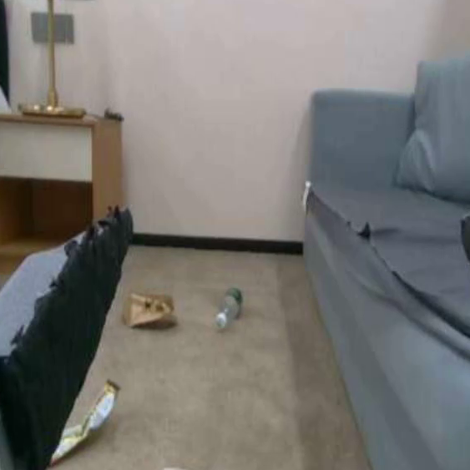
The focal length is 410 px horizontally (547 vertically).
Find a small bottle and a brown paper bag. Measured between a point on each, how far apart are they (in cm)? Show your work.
Small bottle: pixel (232, 302), depth ≈ 129.7 cm
Brown paper bag: pixel (152, 310), depth ≈ 120.1 cm
Gap in the image plane ≈ 23.0 cm
Depth gap = 129.7 - 120.1 = 9.6 cm
Distance = sqrt(gap in the image plane^2 + depth gap^2) = sqrt(23.0^2 + 9.6^2) = 24.9 cm
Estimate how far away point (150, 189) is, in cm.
184.7
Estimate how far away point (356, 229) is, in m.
0.903
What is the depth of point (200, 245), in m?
1.894
